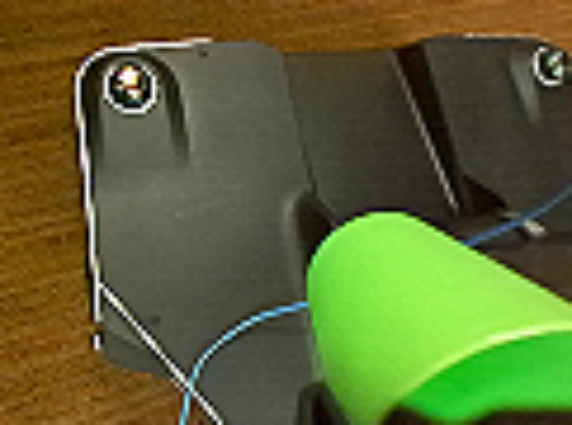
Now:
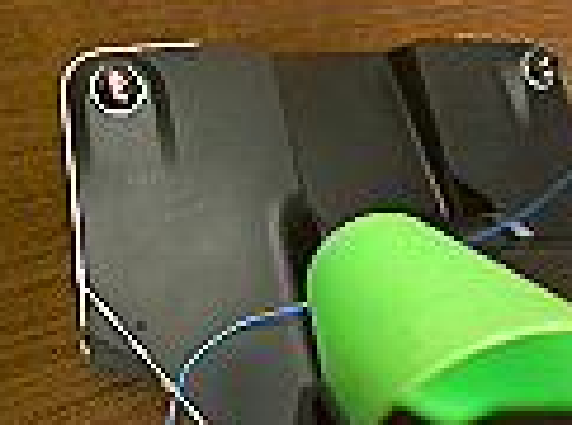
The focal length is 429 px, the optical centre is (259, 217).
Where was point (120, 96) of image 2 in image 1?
[134, 96]
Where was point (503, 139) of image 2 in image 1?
[513, 136]
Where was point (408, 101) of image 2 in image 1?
[418, 98]
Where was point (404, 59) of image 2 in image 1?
[413, 56]
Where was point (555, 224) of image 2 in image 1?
[566, 220]
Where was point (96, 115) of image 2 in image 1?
[110, 114]
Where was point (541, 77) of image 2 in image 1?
[551, 74]
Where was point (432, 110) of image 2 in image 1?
[442, 108]
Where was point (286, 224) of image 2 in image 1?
[298, 219]
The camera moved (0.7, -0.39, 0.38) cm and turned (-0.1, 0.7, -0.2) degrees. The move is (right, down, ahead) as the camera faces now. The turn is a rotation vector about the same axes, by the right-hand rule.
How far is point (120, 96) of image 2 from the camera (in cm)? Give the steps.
Same point in image 1: (134, 96)
Lens distortion: small
With the camera's turn undone = (134, 96) rotated by (0.1, -0.7, 0.2) degrees = (129, 94)
Disparity in x = 129 - 120 = 9 px, too small to triangulate
Depth by eye: about 42.1 cm
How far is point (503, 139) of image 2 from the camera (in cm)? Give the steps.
Same point in image 1: (513, 136)
Lens distortion: small
With the camera's turn undone = (513, 136) rotated by (0.1, -0.7, 0.2) degrees = (506, 137)
Disparity in x = 506 - 503 = 3 px, too small to triangulate
Depth by eye: about 54.2 cm
